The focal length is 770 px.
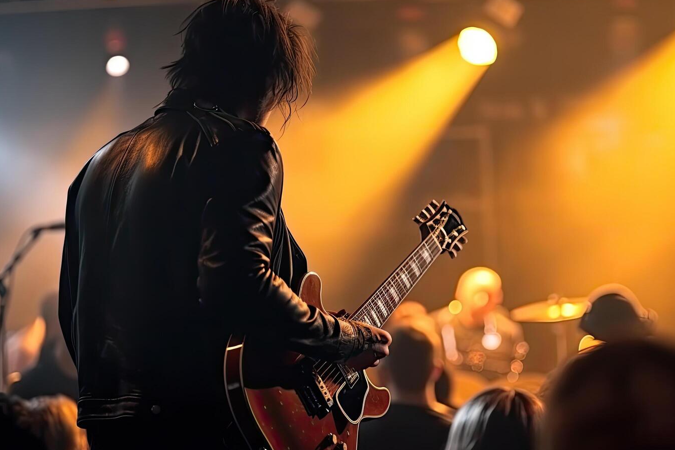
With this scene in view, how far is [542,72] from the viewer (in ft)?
20.5

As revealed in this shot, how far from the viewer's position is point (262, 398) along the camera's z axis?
1704 mm

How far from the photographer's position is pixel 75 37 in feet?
19.4

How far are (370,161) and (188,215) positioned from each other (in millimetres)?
4610

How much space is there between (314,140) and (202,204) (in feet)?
15.1

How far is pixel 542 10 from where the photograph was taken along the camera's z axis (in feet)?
20.1

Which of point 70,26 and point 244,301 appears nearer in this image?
point 244,301

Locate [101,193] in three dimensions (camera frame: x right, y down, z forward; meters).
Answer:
(-0.53, -0.07, 1.72)

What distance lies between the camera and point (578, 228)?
21.7ft

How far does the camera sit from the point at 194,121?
175 cm

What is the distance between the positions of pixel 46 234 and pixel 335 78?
2577 mm

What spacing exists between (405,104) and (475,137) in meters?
0.70

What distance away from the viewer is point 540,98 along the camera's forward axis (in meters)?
6.26

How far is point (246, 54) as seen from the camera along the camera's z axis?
187 cm

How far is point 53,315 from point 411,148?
9.87 feet

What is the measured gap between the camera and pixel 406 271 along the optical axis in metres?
2.44

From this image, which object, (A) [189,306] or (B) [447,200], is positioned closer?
(A) [189,306]

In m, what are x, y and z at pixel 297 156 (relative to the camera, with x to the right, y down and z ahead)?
(-0.32, -0.55, 6.14)

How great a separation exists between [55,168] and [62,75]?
73 centimetres

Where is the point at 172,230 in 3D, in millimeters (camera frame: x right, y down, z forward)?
(-353, 11, 1637)

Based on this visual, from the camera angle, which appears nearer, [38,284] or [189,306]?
[189,306]
